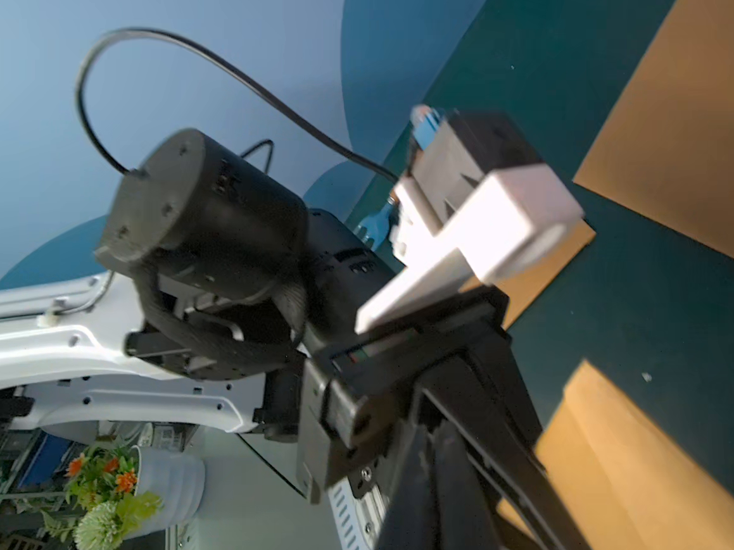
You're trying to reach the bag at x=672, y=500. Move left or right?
right
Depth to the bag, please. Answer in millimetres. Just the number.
107
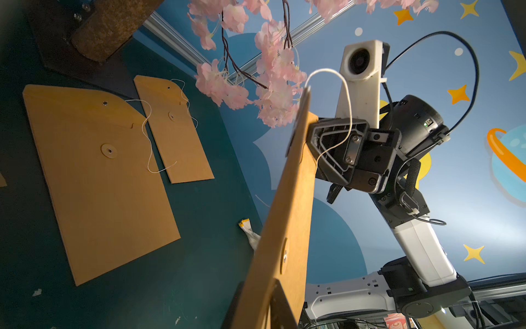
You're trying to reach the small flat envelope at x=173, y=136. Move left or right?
left
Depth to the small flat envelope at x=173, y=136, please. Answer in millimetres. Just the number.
448
